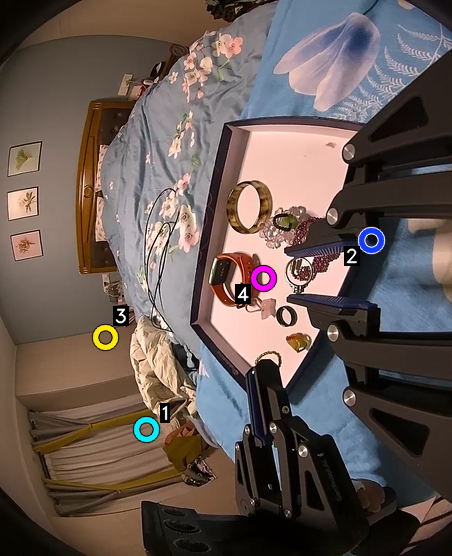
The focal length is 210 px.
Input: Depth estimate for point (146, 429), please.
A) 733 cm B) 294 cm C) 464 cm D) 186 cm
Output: D
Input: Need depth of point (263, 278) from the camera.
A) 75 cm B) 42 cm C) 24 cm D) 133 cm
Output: C
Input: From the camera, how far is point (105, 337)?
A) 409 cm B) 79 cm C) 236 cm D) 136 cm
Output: C
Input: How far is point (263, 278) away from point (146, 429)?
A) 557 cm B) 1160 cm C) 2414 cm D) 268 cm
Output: D
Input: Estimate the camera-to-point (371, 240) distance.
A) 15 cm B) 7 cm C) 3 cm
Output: B
